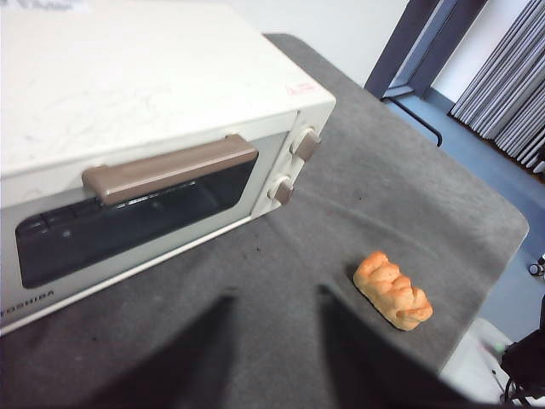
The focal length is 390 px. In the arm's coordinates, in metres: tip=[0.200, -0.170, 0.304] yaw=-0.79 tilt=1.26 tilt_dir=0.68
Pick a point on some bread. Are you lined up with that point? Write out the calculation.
Bread: at (392, 290)
Spot straight below the gripper: below the image
Gap right in the image ≈ 0.225 m
Gap up in the image ≈ 0.234 m
Image right, in the arm's axes = (cos(yaw), sin(yaw)) = (cos(-0.79), sin(-0.79)) = (0.704, -0.710)
Image up, in the arm's axes = (-sin(yaw), cos(yaw)) = (0.710, 0.704)
Move = gap right × image right + gap up × image up = 0.225 × (0.704, -0.710) + 0.234 × (0.710, 0.704) = (0.325, 0.005) m
Goal = tip + move = (0.200, -0.170) + (0.325, 0.005) = (0.525, -0.165) m
Length of the move = √(0.325² + 0.005²) = 0.325 m
Lined up (within 0.02 m)? 0.325 ≥ 0.02, so no
